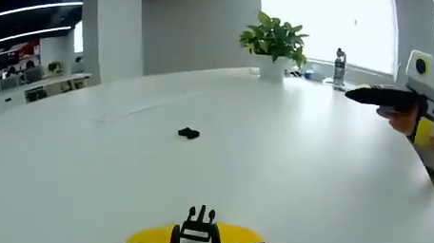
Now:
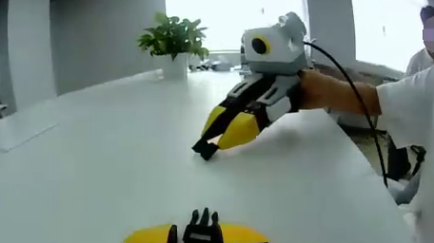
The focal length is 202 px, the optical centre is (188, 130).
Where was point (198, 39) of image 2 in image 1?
[298, 45]
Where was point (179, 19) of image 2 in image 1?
[280, 21]
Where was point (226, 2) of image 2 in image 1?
[320, 9]
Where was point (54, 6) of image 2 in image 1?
out of view
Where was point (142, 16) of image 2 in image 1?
[237, 11]
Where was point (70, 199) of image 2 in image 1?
[198, 190]
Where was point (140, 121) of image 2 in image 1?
[254, 121]
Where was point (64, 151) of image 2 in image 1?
[178, 136]
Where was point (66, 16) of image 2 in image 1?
[157, 1]
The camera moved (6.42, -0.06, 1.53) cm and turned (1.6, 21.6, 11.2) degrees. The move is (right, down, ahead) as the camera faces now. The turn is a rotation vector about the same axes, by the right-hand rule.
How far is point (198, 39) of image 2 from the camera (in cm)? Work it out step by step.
Match in image 1: (298, 45)
Lens distortion: too large to triangulate
Depth ≈ 98.5 cm
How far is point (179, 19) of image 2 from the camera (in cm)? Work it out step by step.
Match in image 1: (280, 21)
Lens distortion: too large to triangulate
Depth ≈ 97.3 cm
